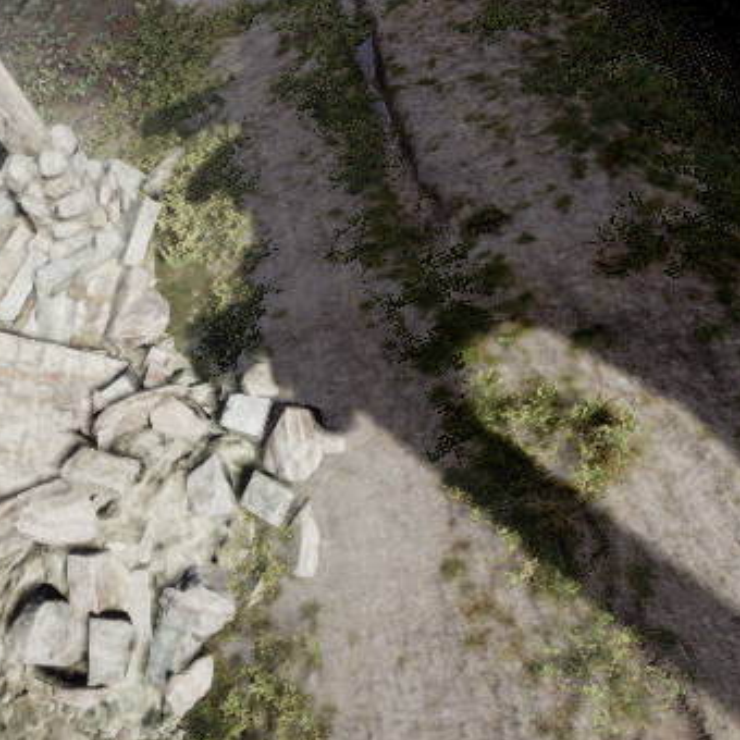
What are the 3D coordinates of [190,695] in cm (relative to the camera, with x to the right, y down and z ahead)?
(-107, 184, 428)

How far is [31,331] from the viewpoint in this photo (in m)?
5.54

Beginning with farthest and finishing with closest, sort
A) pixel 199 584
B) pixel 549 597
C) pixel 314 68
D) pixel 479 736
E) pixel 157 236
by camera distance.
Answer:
pixel 314 68 > pixel 157 236 > pixel 199 584 > pixel 549 597 > pixel 479 736

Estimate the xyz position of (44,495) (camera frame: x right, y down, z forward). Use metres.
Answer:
(-2.23, 0.83, 4.70)

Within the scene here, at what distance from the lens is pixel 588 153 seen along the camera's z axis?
543 centimetres

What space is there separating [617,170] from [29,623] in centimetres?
507

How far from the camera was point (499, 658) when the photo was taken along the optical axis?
402 centimetres

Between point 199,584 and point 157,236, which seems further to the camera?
point 157,236

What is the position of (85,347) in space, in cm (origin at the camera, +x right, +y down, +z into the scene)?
(-240, -21, 564)

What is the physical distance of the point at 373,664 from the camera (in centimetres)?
409

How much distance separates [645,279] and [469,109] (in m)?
2.22

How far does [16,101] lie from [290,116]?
101 inches

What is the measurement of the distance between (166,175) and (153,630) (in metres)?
4.08

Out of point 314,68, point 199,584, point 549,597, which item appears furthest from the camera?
point 314,68

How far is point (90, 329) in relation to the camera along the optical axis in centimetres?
569

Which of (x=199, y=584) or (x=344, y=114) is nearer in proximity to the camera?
(x=199, y=584)

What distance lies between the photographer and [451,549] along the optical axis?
14.2ft

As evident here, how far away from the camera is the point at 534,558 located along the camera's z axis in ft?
13.9

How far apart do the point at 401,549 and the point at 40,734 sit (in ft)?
8.26

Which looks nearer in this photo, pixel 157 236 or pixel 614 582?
pixel 614 582

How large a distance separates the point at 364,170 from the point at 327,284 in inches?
46.0

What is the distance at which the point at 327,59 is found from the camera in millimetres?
6733

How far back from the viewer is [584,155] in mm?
5435
